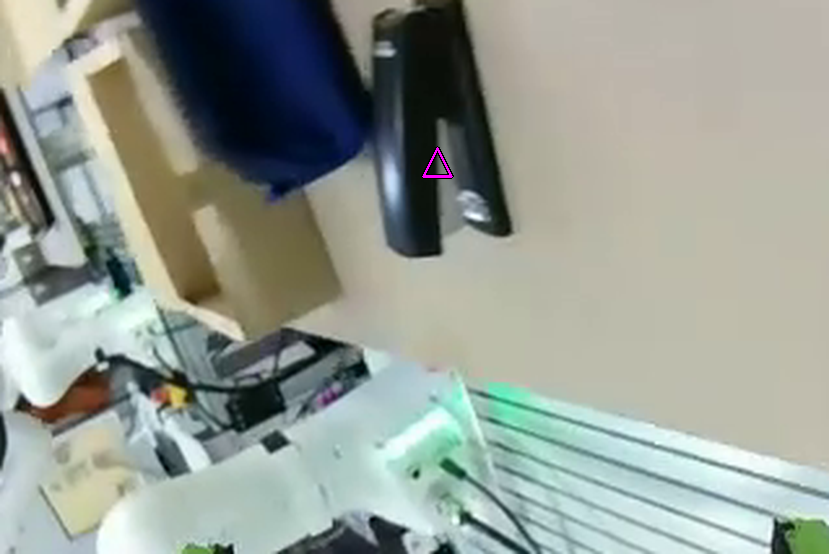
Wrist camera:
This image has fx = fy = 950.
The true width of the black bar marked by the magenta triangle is 5.4 centimetres.
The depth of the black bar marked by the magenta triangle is 42.6 centimetres.
